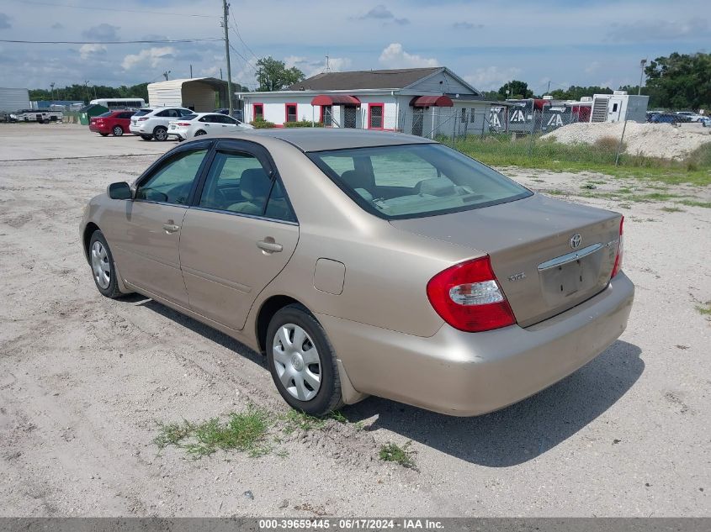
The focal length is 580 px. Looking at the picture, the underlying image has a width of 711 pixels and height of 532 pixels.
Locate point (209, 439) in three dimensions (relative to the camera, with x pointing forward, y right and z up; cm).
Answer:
(326, -83, -98)

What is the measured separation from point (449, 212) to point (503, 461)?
139 centimetres

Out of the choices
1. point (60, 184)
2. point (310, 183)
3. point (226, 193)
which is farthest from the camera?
point (60, 184)

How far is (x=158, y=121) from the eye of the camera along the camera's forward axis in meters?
30.3

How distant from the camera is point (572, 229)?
10.3 ft

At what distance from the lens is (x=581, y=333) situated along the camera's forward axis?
3107 mm

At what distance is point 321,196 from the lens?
3295 mm

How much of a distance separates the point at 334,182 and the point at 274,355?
3.71 feet

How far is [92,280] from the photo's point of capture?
627 centimetres

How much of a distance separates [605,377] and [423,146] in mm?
2083

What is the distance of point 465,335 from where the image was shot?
2699mm

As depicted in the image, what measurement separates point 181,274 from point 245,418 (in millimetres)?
1332

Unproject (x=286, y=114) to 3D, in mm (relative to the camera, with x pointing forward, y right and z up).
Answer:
(40969, -4893, 10740)

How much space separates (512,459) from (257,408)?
155 centimetres

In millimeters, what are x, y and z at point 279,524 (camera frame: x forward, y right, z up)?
(2641, -346, -1185)

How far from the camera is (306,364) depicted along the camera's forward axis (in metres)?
3.36

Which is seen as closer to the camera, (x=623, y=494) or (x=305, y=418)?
(x=623, y=494)

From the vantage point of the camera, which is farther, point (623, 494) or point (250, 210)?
point (250, 210)

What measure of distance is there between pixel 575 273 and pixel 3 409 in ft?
11.6

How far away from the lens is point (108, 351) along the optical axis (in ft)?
14.6

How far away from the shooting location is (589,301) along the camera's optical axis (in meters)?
3.32

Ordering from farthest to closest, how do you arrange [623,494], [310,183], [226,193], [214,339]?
[214,339] → [226,193] → [310,183] → [623,494]

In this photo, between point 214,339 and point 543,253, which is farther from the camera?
point 214,339
